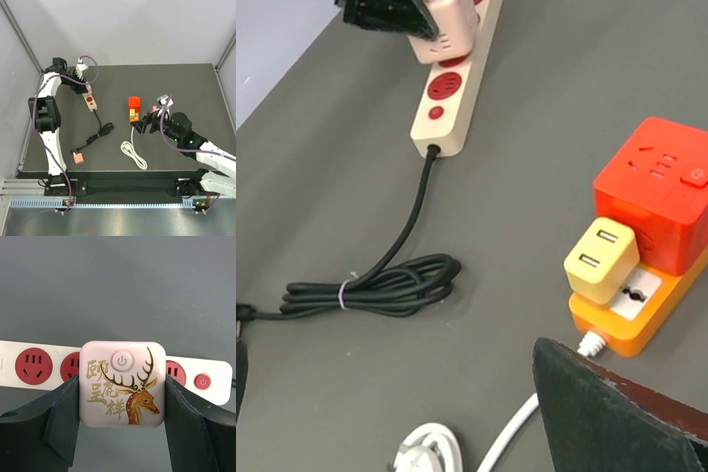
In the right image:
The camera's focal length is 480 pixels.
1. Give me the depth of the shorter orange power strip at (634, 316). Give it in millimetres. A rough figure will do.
around 294 mm
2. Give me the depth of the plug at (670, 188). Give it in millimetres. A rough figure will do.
around 255 mm
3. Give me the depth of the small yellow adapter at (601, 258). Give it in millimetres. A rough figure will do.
around 274 mm
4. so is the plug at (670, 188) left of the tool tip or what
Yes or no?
no
